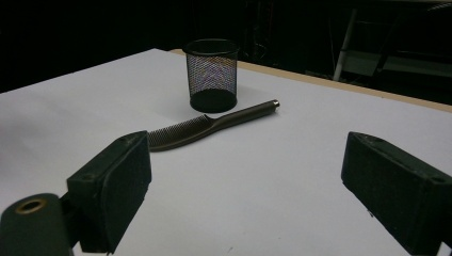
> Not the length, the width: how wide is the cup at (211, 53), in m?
Looks like 0.075 metres.
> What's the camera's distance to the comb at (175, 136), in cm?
32.0 centimetres or so.
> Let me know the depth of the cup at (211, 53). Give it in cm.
Somewhere near 32.5 centimetres.
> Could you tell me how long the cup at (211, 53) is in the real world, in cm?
Looks like 12.5 centimetres.
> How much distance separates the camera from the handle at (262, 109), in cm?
About 35.8 centimetres from the camera.
